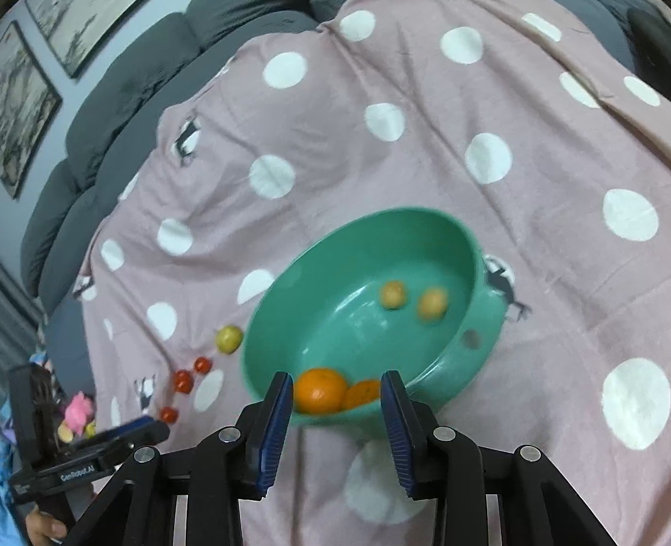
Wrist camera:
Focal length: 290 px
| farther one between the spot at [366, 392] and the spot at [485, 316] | the spot at [366, 392] |
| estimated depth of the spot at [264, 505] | 157 millimeters |
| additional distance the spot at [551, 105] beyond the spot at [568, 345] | 78 millimeters |
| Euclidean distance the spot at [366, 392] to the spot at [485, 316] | 101 millimeters |
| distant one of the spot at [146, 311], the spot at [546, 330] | the spot at [146, 311] |
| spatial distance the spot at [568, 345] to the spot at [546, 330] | 24 millimeters |
